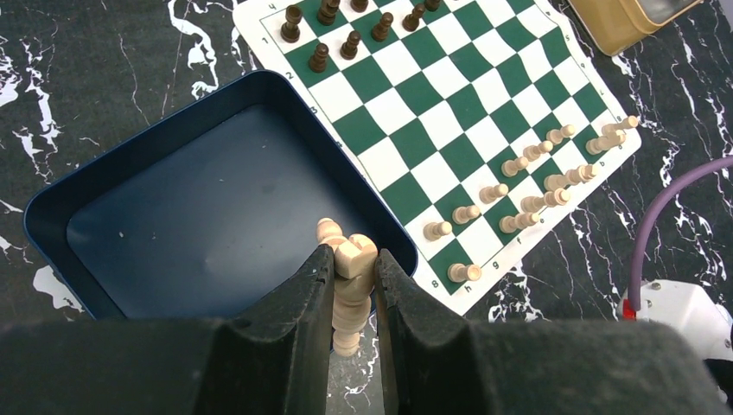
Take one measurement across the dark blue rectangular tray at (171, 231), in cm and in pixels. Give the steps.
Real size: about 18.7 cm
Edge pixels: (87, 310), (348, 162)
Size in pixels = sqrt((348 - 87)^2 + (310 - 162)^2) = 300 px
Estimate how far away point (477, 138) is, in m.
0.37
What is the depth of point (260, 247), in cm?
29.1
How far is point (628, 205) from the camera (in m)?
0.41
